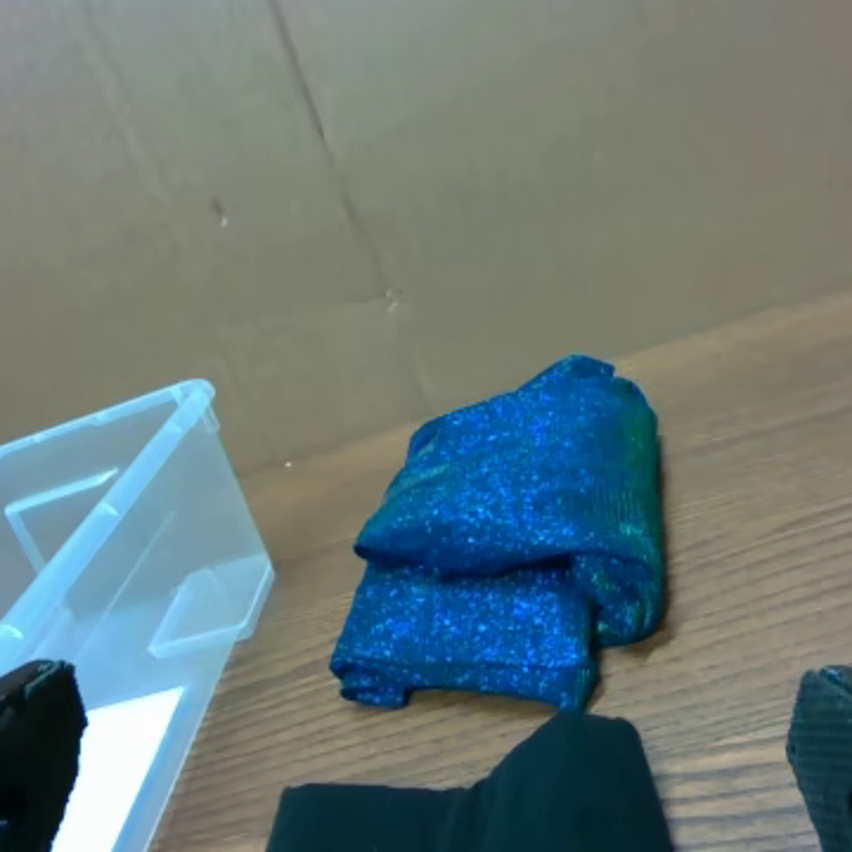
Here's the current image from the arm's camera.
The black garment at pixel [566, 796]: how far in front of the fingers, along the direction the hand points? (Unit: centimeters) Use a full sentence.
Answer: For the fingertips to be even with the black garment at pixel [566, 796], the arm must advance 12.2 cm.
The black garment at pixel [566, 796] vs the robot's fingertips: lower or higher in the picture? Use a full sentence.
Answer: The black garment at pixel [566, 796] is lower in the picture.
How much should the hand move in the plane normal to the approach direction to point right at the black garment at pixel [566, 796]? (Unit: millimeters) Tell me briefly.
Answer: Move the gripper 46 mm right and 164 mm down.
